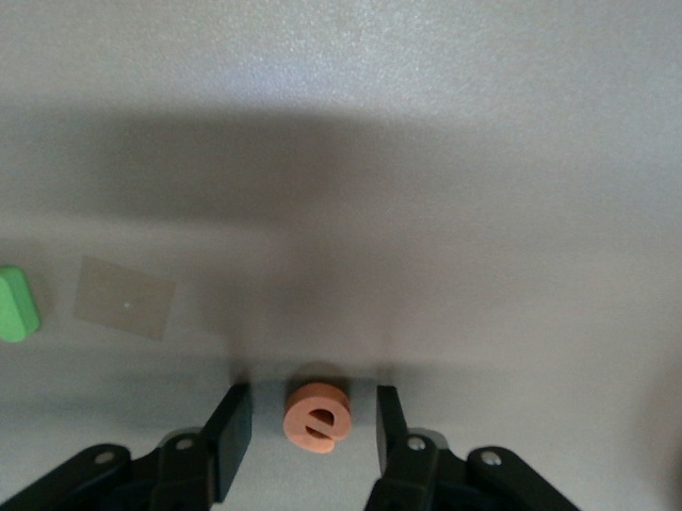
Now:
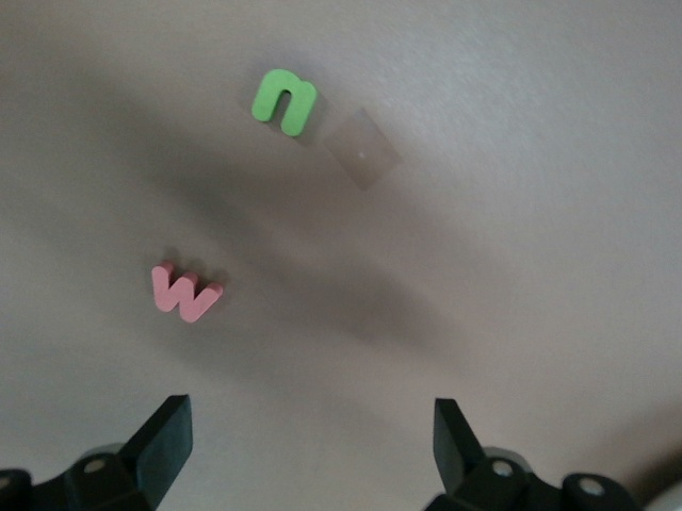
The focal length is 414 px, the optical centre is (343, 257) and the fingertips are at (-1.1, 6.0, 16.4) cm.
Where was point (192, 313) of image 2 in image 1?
out of view
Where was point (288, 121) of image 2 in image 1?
[3, 329]
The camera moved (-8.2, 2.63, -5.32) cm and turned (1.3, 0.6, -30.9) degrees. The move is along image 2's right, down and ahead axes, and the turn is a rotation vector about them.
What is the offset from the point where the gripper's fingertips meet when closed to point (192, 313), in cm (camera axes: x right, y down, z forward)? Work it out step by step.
Match in image 1: out of view, so can't triangulate
Depth by eye ≈ 21.7 cm
Right of the camera = (x − centre x) × depth ÷ focal length = (192 − 343) × 21.7 ÷ 414 = -7.9 cm
Down from the camera = (y − centre y) × depth ÷ focal length = (313 − 257) × 21.7 ÷ 414 = 2.9 cm
Offset = (right, down, depth) − fingertips = (-7.9, 2.9, 21.7) − (-1.1, 6.0, 16.4) = (-6.8, -3.1, 5.3) cm
Would the fingertips close on that exact spot? no
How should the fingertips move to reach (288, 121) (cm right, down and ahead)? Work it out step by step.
Match in image 1: (3, 329)
Lens distortion: small
With the camera's turn undone = (3, 329) rotated by (-1.3, -0.6, 30.9) degrees = (5, 151)
Shift in x = 5 − 288 = -283 px
Pixels from centre = 5 − 343 = -338 px
Depth = (focal length × move right − pixels from centre × move ahead) ÷ shift = (414 × (-8.2) − (-338) × (-5.32)) ÷ (-283) = (-3394.8 − 1798.16) ÷ (-283) = -5192.96 ÷ (-283) = 18.3 cm
Right of the camera = (x − centre x) × depth ÷ focal length = (288 − 343) × 18.3 ÷ 414 = -2.4 cm
Down from the camera = (y − centre y) × depth ÷ focal length = (121 − 257) × 18.3 ÷ 414 = -6.0 cm
Offset = (right, down, depth) − fingertips = (-2.4, -6.0, 18.3) − (-1.1, 6.0, 16.4) = (-1.3, -12.0, 1.9) cm
Would the fingertips close on that exact spot? no
